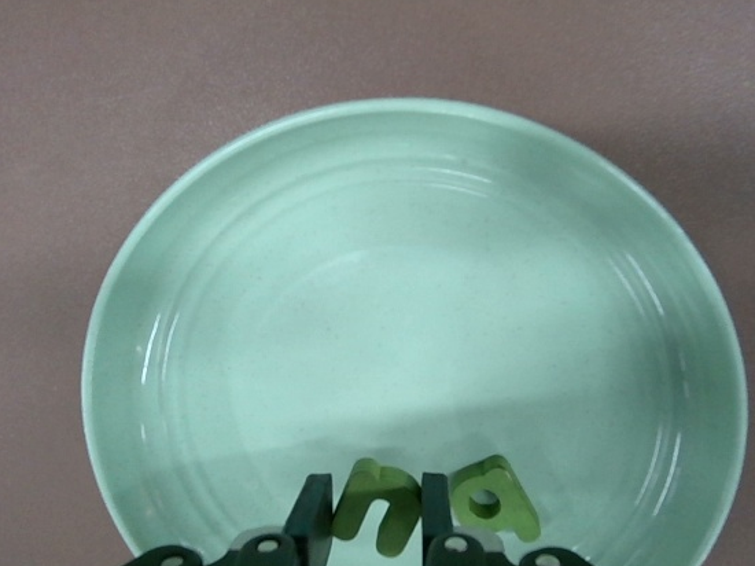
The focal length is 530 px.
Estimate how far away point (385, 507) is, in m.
0.192
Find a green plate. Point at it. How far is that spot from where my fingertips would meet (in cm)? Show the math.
Where the fingertips would meet: at (374, 524), depth ~ 16.4 cm
Green plate: at (420, 286), depth ~ 16.9 cm
Ahead = object depth - fingertip depth = 16.9 - 16.4 = 0.5 cm
Right of the fingertips ~ 1.4 cm
Down from the fingertips ~ -7.4 cm
Straight-line distance = sqrt(ahead**2 + right**2 + down**2) = sqrt(0.5**2 + 1.4**2 + (-7.4)**2) = 7.5 cm
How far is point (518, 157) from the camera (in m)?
0.143
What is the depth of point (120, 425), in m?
0.174
